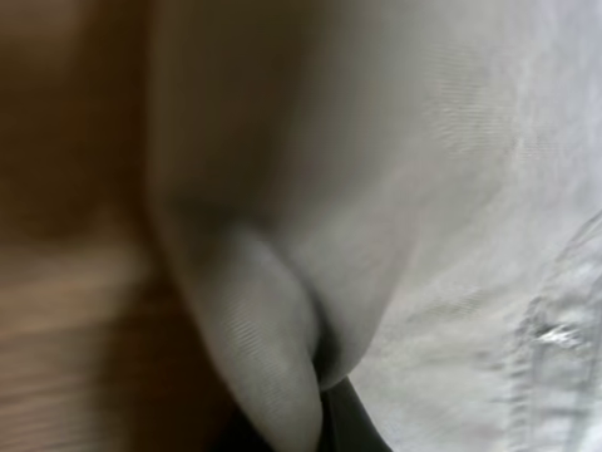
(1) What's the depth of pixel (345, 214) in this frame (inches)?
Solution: 5.3 inches
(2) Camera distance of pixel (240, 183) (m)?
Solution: 0.115 metres
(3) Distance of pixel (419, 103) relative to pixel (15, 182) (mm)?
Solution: 112 millimetres
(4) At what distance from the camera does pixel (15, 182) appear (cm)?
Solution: 9.2 centimetres
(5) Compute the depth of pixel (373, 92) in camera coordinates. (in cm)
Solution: 12.1 centimetres
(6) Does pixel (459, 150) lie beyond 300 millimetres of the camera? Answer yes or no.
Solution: No
